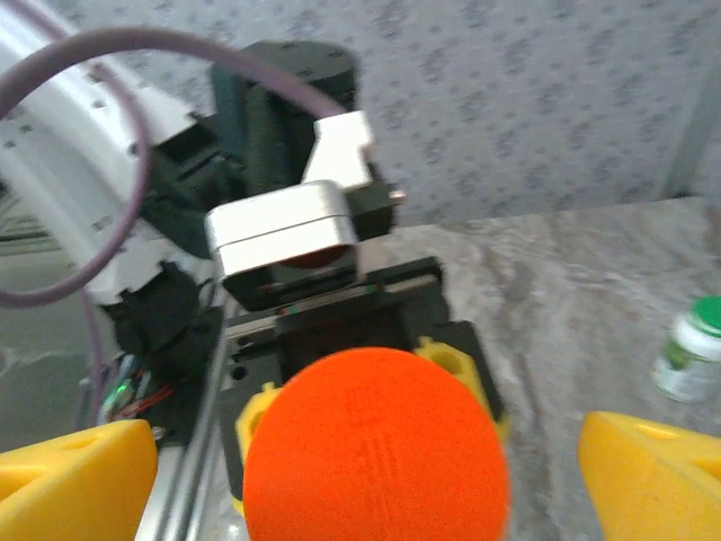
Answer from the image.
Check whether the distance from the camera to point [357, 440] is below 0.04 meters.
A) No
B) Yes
A)
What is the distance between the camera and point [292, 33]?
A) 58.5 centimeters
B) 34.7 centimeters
A)
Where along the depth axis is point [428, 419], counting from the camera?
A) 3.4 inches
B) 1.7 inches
A)
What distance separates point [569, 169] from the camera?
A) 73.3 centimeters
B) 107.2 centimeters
A)
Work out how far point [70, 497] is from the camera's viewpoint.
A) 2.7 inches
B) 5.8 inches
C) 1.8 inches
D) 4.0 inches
A)
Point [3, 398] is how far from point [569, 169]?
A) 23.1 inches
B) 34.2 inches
B)
